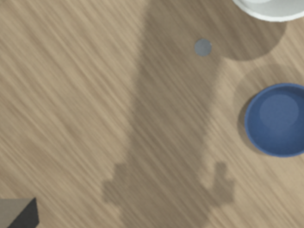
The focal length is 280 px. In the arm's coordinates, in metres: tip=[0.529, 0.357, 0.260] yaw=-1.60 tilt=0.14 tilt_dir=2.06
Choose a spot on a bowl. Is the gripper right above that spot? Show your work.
Bowl: pixel (285, 120)
Where the gripper would land: (203, 71)
Offset right in the picture ≈ 0.099 m
Offset up in the picture ≈ -0.059 m
Picture right, in the arm's axes = (cos(yaw), sin(yaw)) = (cos(-1.60), sin(-1.60)) = (-0.029, -1.000)
Picture up, in the arm's axes = (-sin(yaw), cos(yaw)) = (1.000, -0.029)
Move = offset right * picture right + offset up * picture up = 0.099 * (-0.029, -1.000) + (-0.059) * (1.000, -0.029) = (-0.062, -0.097) m
Goal = tip + move = (0.529, 0.357) + (-0.062, -0.097) = (0.467, 0.260) m
Length of the move = sqrt((-0.062)^2 + (-0.097)^2) = 0.115 m
Lined up (within 0.02 m)? 0.115 >= 0.02, so no
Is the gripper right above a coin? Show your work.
Coin: pixel (202, 48)
Where the gripper would land: (203, 71)
Offset right in the picture ≈ -0.001 m
Offset up in the picture ≈ 0.028 m
Picture right, in the arm's axes = (cos(yaw), sin(yaw)) = (cos(-1.60), sin(-1.60)) = (-0.029, -1.000)
Picture up, in the arm's axes = (-sin(yaw), cos(yaw)) = (1.000, -0.029)
Move = offset right * picture right + offset up * picture up = -0.001 * (-0.029, -1.000) + 0.028 * (1.000, -0.029) = (0.028, 0.000) m
Goal = tip + move = (0.529, 0.357) + (0.028, 0.000) = (0.557, 0.357) m
Length of the move = sqrt(0.028^2 + 0.000^2) = 0.028 m
Lined up (within 0.02 m)? 0.028 >= 0.02, so no
